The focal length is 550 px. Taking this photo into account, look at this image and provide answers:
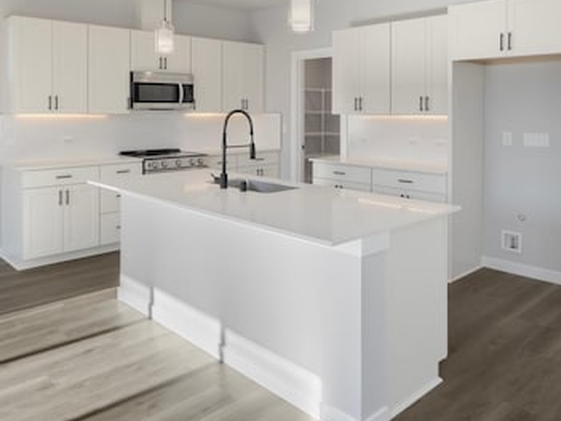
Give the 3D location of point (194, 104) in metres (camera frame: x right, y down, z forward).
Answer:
(-0.99, -1.22, 6.29)

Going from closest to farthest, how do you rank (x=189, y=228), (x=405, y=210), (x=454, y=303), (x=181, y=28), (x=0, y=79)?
(x=405, y=210) < (x=189, y=228) < (x=454, y=303) < (x=0, y=79) < (x=181, y=28)

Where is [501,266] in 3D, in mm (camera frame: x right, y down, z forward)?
(1982, 494, 4968)

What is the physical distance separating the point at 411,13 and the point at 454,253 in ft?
7.82

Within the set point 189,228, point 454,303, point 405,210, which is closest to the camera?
point 405,210

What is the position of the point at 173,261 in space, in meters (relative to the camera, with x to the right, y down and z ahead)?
(-0.71, 0.33, 3.73)

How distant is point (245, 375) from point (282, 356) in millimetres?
317

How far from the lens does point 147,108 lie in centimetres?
589

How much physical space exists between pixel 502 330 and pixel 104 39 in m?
4.51

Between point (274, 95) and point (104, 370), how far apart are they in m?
4.55

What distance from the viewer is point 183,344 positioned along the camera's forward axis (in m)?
3.49

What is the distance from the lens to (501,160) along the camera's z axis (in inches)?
192

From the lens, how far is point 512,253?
16.1 ft

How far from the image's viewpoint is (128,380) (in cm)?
307

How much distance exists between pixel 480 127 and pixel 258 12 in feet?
11.6

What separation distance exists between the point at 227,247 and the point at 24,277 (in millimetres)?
2529

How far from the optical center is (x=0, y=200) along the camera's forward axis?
17.7ft

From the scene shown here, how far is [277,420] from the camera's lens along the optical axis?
8.72 feet

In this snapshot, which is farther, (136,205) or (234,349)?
(136,205)

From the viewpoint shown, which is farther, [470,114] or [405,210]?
[470,114]

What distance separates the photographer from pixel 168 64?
606 centimetres

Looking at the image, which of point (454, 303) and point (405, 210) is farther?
point (454, 303)

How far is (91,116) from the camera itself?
19.2ft
